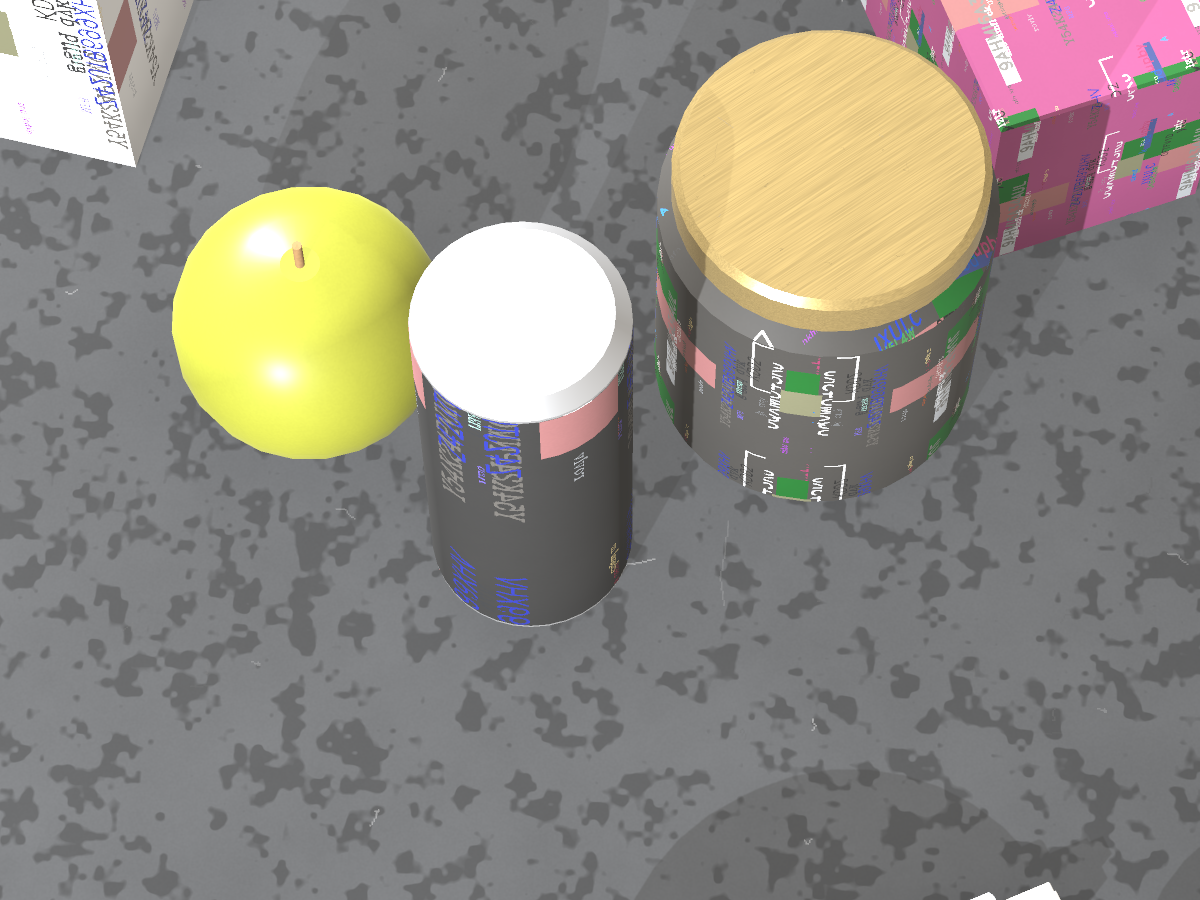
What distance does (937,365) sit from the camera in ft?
3.151

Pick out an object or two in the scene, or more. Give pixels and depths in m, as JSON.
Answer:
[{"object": "jar", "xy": [822, 264], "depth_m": 0.920}]

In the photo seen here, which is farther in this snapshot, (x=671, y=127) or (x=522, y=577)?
(x=671, y=127)

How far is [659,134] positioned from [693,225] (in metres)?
0.144

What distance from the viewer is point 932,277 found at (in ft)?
3.019

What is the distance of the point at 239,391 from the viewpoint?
38.49 inches

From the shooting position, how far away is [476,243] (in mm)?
899

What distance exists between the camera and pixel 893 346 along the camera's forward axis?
3.062 feet

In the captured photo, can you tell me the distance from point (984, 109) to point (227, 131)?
219 millimetres

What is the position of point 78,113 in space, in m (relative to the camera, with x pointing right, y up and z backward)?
(-0.143, 0.092, -1.040)

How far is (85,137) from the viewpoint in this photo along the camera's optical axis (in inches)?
41.43

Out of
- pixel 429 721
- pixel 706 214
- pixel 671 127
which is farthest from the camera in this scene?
pixel 671 127

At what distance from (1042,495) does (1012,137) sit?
9.9cm

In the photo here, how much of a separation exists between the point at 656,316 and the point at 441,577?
9.0 centimetres

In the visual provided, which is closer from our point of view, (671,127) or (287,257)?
(287,257)

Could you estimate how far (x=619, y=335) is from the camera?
2.922ft

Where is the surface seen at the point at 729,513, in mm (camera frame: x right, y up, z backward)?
(35, -17, -1016)

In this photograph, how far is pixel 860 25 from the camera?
1080 mm
